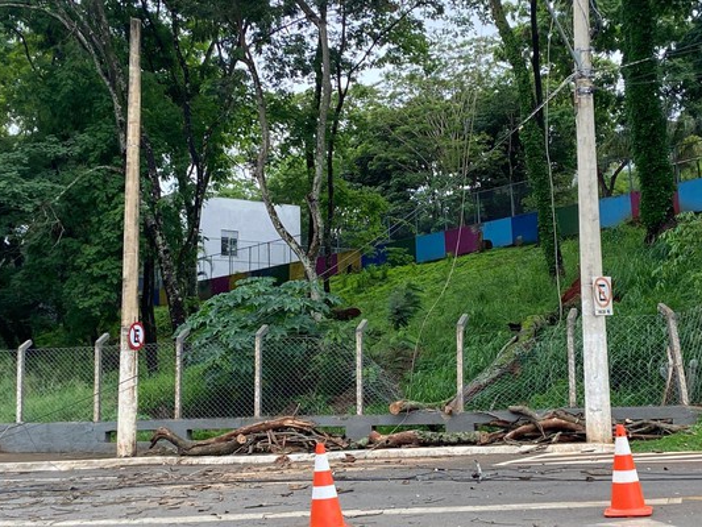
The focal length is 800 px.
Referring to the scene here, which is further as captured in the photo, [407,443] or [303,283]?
[303,283]

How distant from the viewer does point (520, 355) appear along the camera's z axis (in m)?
15.0

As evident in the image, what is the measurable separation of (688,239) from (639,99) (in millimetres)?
6895

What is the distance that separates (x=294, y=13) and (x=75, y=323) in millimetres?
11908

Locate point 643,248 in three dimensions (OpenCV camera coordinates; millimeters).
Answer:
(8088, -419, 21998)

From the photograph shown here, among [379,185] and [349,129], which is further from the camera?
[379,185]

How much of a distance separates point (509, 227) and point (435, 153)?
35.1ft

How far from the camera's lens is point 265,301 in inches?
657

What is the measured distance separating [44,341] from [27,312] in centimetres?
221

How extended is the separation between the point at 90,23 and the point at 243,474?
17.9 meters

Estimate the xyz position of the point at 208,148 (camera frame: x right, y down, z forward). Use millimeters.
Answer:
(-4933, -3999, 27806)

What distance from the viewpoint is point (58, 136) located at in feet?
85.9

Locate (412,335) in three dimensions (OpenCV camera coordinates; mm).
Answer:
(1601, 1855, 20636)

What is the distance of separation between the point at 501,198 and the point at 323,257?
999 cm

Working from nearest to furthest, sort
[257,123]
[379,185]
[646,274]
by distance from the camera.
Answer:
[646,274] < [257,123] < [379,185]

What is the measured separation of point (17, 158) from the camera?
73.6 feet

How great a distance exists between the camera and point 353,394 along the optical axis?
14876 mm

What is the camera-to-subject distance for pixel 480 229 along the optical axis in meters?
36.4

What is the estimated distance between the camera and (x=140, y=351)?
15.4 m

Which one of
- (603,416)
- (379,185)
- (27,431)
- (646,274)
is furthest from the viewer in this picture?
(379,185)

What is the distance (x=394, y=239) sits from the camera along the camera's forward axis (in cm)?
4072

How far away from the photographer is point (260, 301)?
1665 centimetres

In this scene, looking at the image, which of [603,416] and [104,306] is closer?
[603,416]
